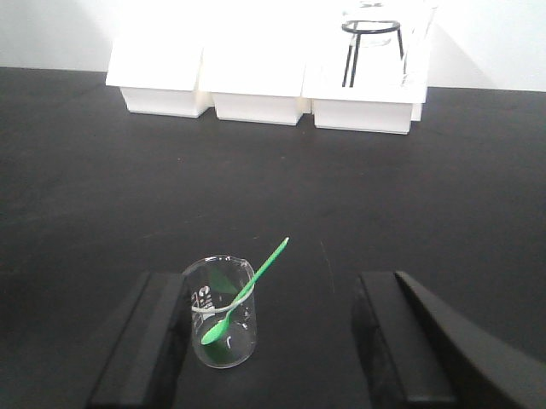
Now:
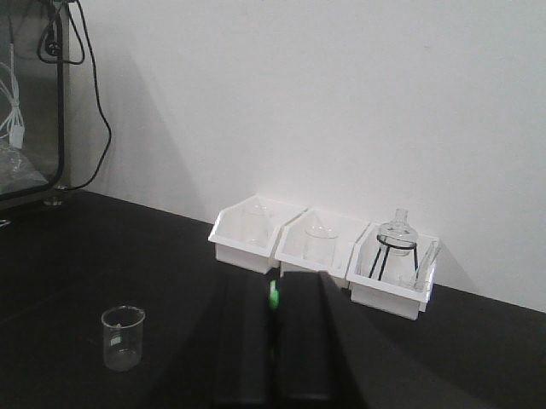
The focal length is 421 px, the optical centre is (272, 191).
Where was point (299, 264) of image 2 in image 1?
[237, 91]
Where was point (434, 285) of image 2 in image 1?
[428, 84]
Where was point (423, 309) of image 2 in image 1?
[417, 117]
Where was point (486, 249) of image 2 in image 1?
[502, 17]
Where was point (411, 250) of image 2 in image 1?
[394, 34]
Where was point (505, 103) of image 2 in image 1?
out of view
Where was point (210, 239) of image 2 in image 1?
[108, 83]
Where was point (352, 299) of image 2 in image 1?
[317, 124]
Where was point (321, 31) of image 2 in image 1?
out of view
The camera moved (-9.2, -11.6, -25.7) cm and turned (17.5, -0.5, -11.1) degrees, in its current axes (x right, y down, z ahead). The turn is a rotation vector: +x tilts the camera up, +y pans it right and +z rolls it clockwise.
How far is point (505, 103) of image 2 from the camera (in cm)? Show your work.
Same point in image 1: out of view, so can't triangulate
Estimated depth ~ 86.9 cm
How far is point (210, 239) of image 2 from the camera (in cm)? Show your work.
Same point in image 1: (108, 83)
Lens distortion: small
Corrected for the turn = (108, 83) rotated by (-17.5, 0.5, 11.1) degrees = (129, 186)
Parallax in x = 129 - 210 = -81 px
Pixels from centre = 129 - 272 = -143 px
Depth = (focal length * move right - pixels from centre * move ahead) / parallax = (421 * (-9.2) - (-143) * (-25.7)) / (-81) = (-3873.2 - 3675.1) / (-81) = -7548.3 / (-81) = 93.2 cm
